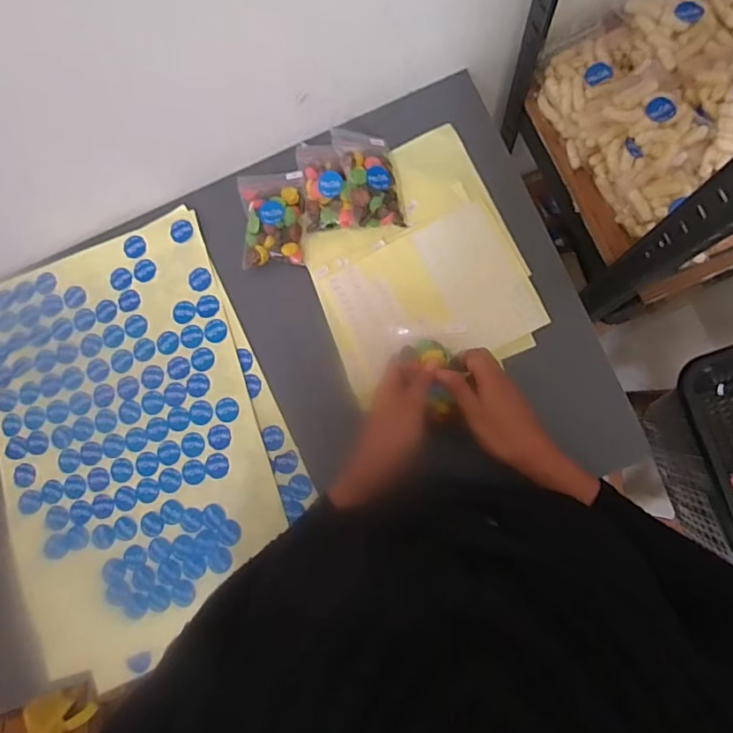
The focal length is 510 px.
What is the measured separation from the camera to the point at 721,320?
5.214 ft

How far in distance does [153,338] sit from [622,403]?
51.8 centimetres

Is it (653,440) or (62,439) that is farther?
(653,440)

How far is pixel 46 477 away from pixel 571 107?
72.6 centimetres

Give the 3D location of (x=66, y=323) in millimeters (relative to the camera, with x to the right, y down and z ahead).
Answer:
(-356, -51, 609)

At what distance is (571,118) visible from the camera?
22.68 inches

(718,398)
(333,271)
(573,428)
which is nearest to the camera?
(573,428)

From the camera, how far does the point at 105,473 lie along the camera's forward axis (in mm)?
586

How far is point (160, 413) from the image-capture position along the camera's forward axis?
1.922ft

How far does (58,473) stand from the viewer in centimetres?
58.7

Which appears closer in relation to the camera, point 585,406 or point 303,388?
point 585,406

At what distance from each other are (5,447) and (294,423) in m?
0.338

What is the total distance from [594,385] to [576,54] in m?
0.376

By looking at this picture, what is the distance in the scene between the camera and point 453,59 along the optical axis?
1.902 feet

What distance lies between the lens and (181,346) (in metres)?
0.595

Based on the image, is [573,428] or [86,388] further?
[86,388]

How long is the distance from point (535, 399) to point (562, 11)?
0.412 m

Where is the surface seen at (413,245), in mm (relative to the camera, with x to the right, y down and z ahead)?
(52, -134, 567)

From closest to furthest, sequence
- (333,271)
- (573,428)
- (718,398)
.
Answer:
(573,428) < (333,271) < (718,398)

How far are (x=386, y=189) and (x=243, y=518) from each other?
39.4 cm

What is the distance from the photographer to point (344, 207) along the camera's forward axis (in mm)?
575

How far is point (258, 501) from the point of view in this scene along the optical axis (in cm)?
56.4

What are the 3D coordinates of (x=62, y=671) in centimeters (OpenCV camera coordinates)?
(-33.4, 33.6, 56.5)
